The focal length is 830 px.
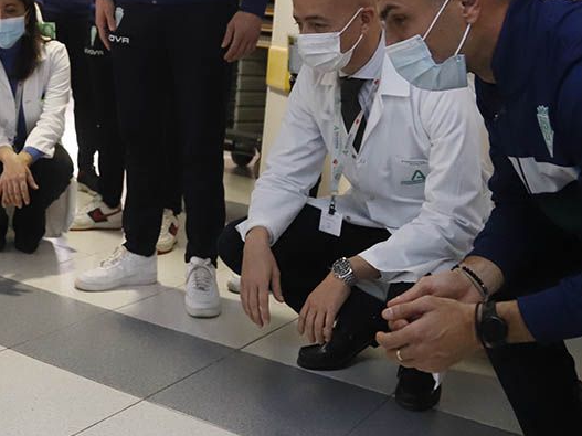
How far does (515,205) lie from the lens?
60.1 inches

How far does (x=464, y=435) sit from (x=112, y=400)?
77 centimetres

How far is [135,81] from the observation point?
2.51 metres

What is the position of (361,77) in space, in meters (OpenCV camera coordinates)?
(0.17, -0.34, 2.02)

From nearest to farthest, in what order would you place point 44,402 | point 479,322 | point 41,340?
point 479,322 → point 44,402 → point 41,340

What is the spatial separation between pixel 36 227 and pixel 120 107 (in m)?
0.66

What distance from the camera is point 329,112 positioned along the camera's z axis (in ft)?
6.77

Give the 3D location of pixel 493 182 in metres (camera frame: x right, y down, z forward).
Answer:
(0.35, -0.07, 1.55)

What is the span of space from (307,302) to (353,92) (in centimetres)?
57

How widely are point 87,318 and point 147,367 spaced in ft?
1.21

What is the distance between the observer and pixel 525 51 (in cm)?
127

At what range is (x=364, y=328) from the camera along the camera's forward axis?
6.60 ft

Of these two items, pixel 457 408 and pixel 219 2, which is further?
pixel 219 2

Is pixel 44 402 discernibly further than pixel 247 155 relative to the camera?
No

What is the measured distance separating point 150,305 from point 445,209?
1.05m

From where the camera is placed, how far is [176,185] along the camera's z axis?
303 centimetres

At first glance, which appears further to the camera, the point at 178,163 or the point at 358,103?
the point at 178,163

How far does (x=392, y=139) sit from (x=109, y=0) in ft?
3.78

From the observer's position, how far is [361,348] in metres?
2.26

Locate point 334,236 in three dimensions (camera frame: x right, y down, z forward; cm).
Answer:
(10, 4, 208)

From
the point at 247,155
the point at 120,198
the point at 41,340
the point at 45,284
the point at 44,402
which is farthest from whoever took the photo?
the point at 247,155

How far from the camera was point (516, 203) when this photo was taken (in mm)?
1524

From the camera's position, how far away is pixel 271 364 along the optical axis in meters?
2.18
